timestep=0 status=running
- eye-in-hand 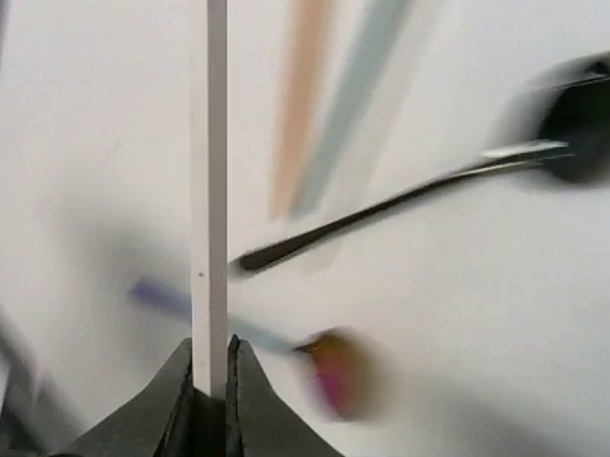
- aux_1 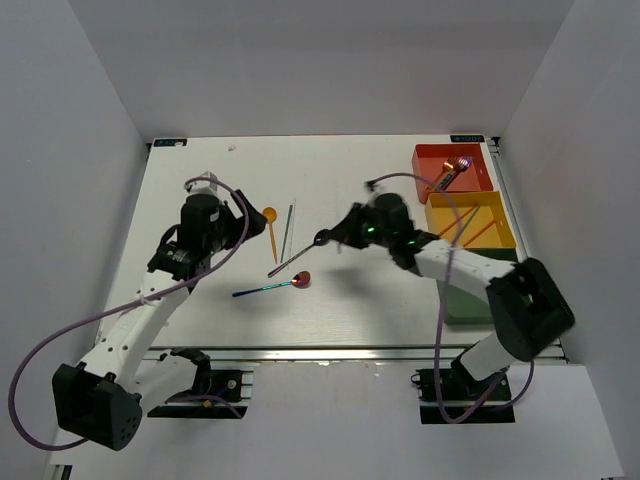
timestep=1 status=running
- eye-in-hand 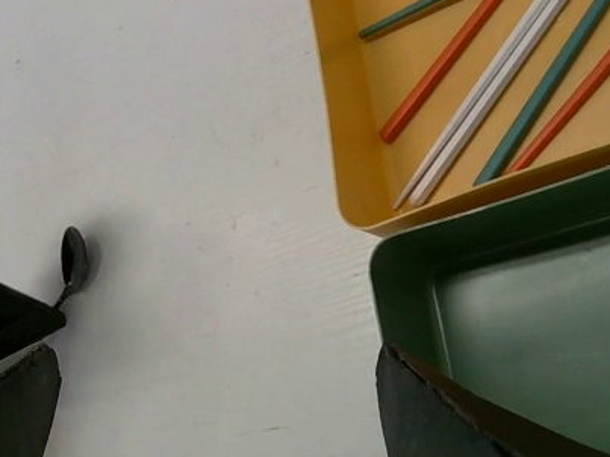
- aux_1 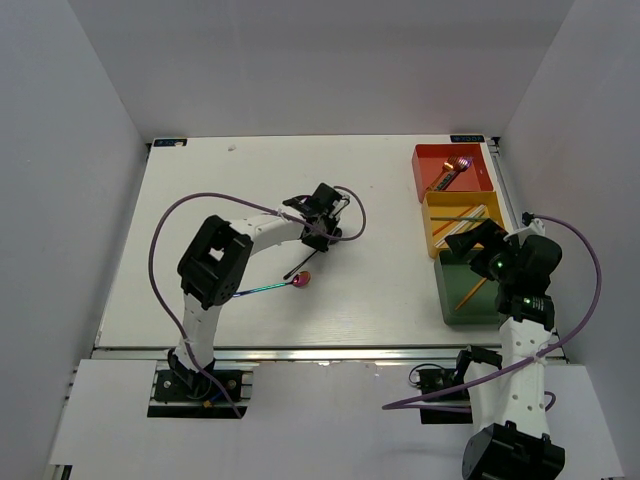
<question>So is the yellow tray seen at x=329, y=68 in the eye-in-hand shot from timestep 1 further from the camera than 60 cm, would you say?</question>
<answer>No</answer>
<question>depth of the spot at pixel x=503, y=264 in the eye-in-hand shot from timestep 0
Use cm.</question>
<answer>Roughly 23.3 cm</answer>
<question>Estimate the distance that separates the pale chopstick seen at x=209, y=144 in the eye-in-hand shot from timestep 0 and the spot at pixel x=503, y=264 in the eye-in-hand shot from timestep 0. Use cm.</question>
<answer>Roughly 16.0 cm</answer>
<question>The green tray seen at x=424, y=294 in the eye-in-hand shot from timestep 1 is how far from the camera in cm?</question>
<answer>Roughly 29.3 cm</answer>
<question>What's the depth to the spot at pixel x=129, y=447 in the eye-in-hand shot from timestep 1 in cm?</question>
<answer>Roughly 39.1 cm</answer>
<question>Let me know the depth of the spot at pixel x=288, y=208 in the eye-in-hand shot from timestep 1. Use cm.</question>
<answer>Roughly 35.9 cm</answer>
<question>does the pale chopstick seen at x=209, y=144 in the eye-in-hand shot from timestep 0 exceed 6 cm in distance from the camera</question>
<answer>Yes</answer>
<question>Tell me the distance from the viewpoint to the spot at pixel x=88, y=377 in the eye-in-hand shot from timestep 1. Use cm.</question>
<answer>Roughly 42.8 cm</answer>
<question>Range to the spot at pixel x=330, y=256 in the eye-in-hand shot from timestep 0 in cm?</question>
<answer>Roughly 28.7 cm</answer>
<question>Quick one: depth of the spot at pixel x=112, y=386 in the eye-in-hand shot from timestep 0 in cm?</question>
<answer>Roughly 41.1 cm</answer>
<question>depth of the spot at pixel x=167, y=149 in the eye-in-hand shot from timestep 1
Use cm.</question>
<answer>Roughly 42.8 cm</answer>
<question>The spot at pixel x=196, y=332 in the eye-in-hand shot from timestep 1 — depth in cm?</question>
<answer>Roughly 37.9 cm</answer>
